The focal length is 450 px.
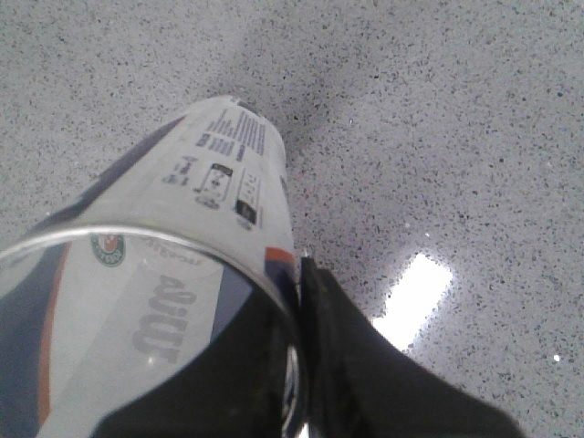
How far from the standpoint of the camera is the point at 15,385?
0.119 m

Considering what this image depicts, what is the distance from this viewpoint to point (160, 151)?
0.427ft

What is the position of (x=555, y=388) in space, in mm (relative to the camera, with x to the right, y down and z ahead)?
(155, 112, 265)

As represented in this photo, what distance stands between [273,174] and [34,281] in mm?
80

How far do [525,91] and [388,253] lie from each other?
5.34 inches

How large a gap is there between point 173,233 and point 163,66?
25.4 cm

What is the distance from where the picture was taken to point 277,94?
0.304 m

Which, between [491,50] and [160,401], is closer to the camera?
[160,401]

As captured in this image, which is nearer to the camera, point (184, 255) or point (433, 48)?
point (184, 255)

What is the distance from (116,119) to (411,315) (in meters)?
0.237

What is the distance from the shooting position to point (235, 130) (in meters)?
0.171

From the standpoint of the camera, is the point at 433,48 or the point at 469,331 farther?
the point at 433,48

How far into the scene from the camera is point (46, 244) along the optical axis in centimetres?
8.9

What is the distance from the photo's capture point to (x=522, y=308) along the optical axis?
273mm

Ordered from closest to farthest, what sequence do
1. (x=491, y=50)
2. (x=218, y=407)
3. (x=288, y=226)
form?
1. (x=218, y=407)
2. (x=288, y=226)
3. (x=491, y=50)

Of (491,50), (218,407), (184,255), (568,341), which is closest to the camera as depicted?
(218,407)

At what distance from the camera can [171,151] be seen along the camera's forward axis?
13.0 cm

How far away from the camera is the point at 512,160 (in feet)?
0.932

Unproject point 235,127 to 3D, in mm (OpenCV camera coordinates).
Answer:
(-23, -28, 177)

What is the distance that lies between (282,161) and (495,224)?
0.504 ft

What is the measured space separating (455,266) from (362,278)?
0.058 metres

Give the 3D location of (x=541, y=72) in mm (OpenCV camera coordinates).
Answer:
(160, -81, 290)

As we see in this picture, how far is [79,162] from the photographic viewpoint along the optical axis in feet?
1.035
